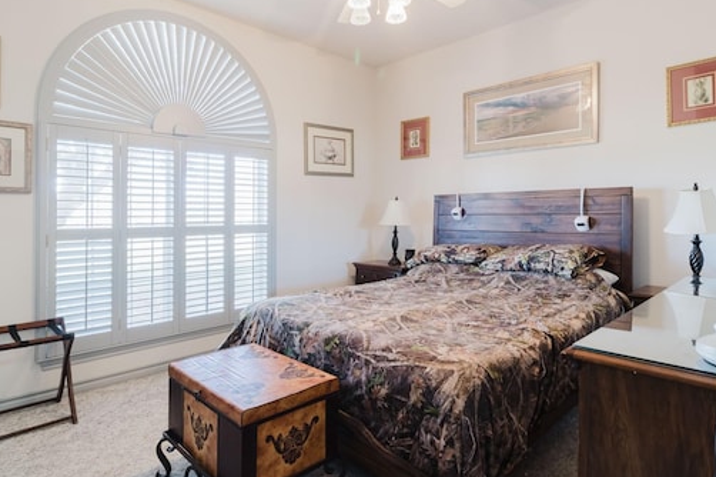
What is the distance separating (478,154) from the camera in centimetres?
397

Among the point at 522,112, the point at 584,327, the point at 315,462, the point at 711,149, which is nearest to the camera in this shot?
the point at 315,462

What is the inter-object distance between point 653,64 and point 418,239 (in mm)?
2364

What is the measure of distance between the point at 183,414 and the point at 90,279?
1557 mm

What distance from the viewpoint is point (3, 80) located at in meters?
2.55

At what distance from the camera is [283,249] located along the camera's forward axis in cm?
402

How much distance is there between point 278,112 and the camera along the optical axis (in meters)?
3.92

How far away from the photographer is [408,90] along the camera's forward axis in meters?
4.48

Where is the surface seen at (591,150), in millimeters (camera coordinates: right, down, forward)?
(1767, -673, 3359)

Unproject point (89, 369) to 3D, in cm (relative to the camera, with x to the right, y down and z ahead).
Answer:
(-183, 88, 297)

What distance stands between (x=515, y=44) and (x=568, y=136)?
92cm

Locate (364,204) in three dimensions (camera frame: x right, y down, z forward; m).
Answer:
(0.06, -0.37, 4.75)

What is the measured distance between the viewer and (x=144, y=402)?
2.82 m

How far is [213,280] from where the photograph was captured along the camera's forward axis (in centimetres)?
357

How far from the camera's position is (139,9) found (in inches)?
120

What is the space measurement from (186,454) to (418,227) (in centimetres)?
312

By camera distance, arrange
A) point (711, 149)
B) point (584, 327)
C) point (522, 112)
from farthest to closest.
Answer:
1. point (522, 112)
2. point (711, 149)
3. point (584, 327)

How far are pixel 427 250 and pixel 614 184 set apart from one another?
1.46 meters

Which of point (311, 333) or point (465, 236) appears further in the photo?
point (465, 236)

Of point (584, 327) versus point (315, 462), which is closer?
point (315, 462)

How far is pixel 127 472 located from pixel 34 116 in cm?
218

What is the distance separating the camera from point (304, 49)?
13.4 ft

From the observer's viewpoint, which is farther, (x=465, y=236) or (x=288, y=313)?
(x=465, y=236)
